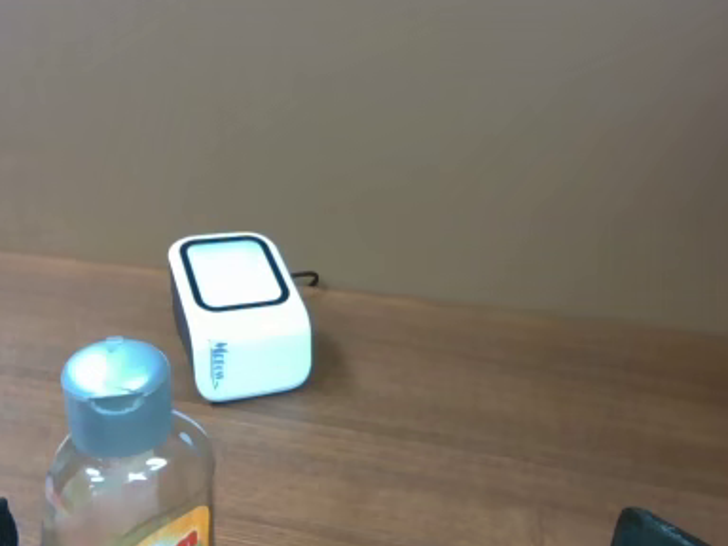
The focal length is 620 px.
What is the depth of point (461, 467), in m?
0.40
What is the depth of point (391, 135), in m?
0.56
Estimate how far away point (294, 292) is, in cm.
47.4
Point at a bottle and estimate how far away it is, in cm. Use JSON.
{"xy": [126, 531], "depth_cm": 18.8}
